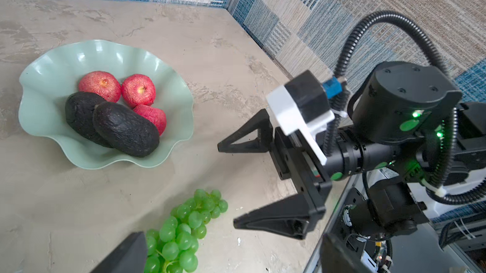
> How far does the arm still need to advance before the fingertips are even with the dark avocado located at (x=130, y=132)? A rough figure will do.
18 cm.
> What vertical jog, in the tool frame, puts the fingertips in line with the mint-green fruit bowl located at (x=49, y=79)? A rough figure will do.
Up: 1 cm.
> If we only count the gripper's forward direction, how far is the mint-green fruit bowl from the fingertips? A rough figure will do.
23 cm.
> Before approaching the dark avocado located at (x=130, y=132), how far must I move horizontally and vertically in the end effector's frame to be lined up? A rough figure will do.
Left: 13 cm and down: 4 cm.
